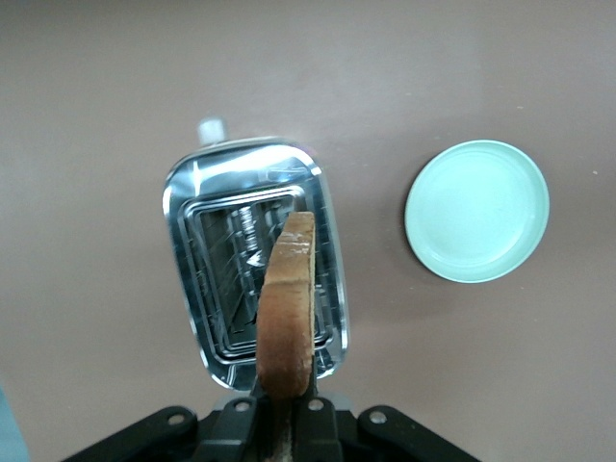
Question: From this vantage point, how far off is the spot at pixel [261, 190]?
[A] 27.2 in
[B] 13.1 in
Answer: B

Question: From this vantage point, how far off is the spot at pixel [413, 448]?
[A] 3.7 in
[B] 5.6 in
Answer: A

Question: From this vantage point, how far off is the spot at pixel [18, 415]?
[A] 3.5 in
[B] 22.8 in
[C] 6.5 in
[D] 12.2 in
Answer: B

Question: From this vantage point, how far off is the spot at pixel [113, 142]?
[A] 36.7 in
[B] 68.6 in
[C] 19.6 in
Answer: C

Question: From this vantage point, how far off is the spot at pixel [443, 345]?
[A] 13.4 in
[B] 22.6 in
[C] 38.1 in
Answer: B

